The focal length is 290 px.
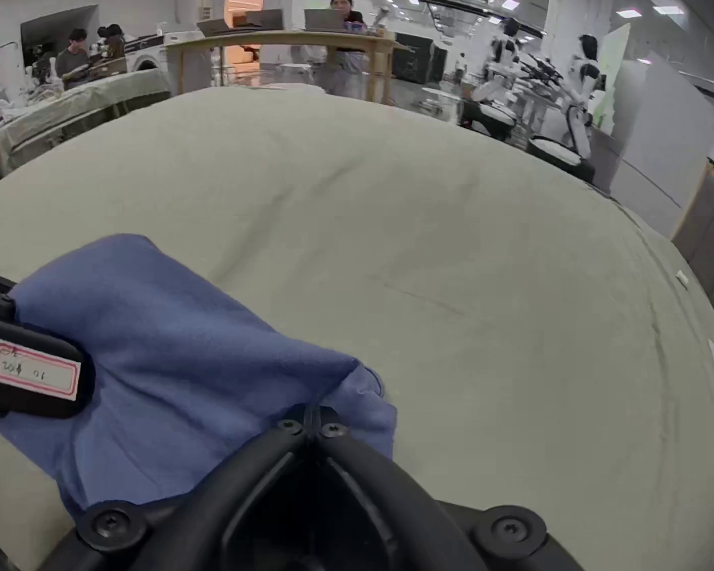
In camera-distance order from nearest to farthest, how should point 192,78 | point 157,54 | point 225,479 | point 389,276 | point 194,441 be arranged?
point 225,479, point 194,441, point 389,276, point 157,54, point 192,78

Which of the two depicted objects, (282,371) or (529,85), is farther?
(529,85)

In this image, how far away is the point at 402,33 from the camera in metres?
5.375

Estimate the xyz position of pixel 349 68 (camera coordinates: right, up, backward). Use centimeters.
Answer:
(-0.5, 173.8, -189.4)

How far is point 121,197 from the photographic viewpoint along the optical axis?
0.891ft

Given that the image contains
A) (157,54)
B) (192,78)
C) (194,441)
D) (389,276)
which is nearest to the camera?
(194,441)

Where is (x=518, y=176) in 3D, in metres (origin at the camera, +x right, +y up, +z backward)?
(0.358, 0.231, -0.540)

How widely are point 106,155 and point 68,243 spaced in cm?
30.6

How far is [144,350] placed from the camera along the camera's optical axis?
0.367 feet

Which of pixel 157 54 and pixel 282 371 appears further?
pixel 157 54

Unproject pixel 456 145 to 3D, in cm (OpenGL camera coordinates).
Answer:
(24.0, 32.3, -60.1)

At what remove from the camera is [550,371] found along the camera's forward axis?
0.204 metres

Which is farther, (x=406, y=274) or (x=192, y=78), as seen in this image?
(x=192, y=78)

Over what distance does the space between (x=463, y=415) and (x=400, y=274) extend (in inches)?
5.04

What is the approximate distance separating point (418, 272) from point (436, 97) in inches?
88.82

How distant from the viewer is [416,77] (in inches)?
239.51

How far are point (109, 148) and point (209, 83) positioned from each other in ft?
7.976

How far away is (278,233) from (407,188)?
7.86 inches

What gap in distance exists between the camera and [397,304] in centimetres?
22.6

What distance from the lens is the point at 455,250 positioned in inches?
11.45

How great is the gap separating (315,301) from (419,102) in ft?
14.054

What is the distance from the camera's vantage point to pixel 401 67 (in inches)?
237.57

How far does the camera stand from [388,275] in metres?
0.248
